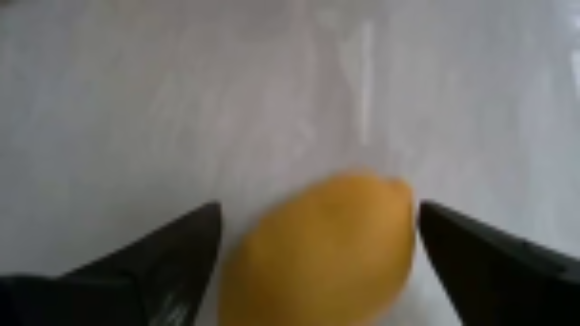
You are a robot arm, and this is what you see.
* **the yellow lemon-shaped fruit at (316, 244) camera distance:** 11 centimeters
